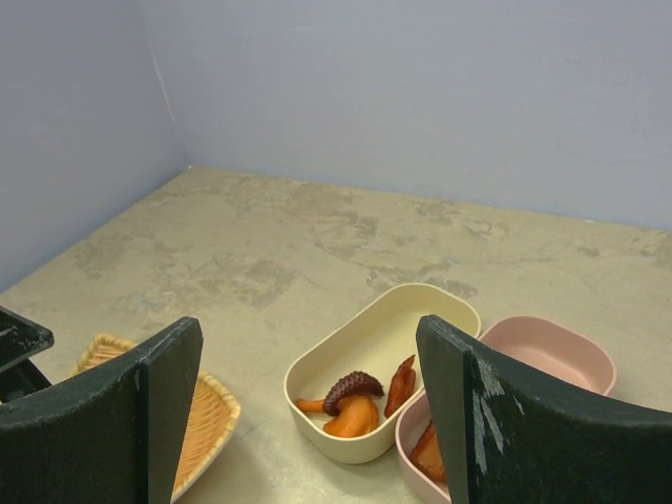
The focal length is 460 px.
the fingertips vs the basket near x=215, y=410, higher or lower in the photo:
Higher
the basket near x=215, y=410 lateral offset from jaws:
Left by 8.0 cm
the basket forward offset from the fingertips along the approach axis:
8.5 cm
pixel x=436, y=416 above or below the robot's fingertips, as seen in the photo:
Below
